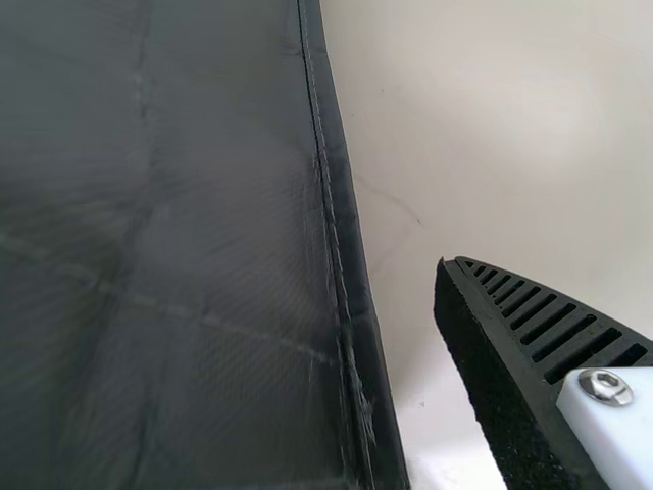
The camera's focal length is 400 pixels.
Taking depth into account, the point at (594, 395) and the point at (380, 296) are 11.3cm apart.
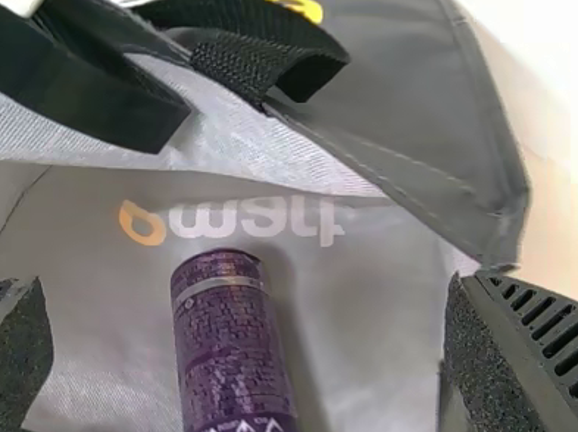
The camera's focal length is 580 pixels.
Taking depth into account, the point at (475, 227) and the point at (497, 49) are 34.0cm apart.
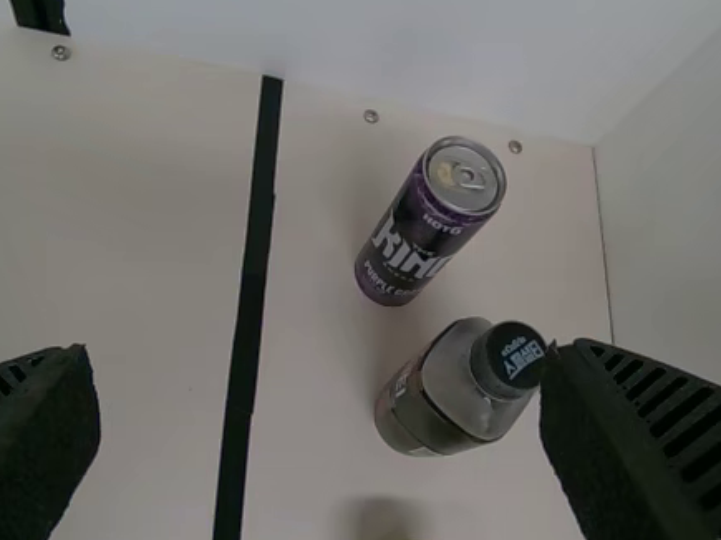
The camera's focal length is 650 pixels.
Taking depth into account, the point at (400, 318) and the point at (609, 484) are 43.5cm apart.
